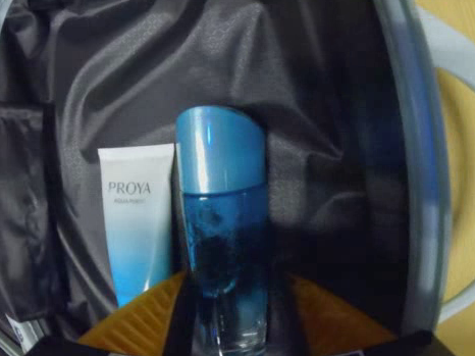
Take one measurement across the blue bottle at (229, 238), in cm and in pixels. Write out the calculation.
Actual size: about 3.6 cm
Edges: (183, 242), (270, 236)
Size in the image = sqrt((270 - 183)^2 + (242 - 236)^2) = 87 px
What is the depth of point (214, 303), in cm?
12.2
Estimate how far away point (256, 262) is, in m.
0.128
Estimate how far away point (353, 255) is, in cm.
13.8
